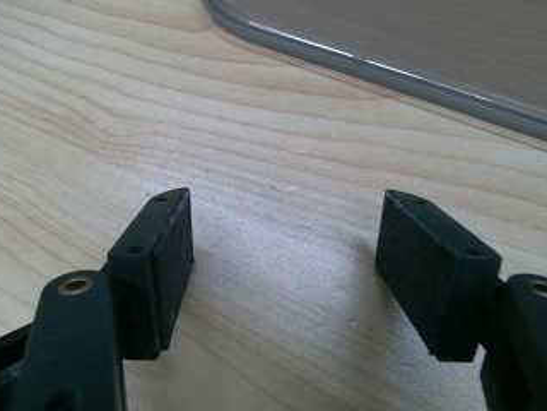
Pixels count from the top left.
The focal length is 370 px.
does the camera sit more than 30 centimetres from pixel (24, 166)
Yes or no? No.
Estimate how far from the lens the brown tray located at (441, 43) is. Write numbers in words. Sixteen centimetres.
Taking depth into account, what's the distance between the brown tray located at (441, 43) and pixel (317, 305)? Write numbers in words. Twelve centimetres.
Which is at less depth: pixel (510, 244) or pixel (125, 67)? Pixel (510, 244).
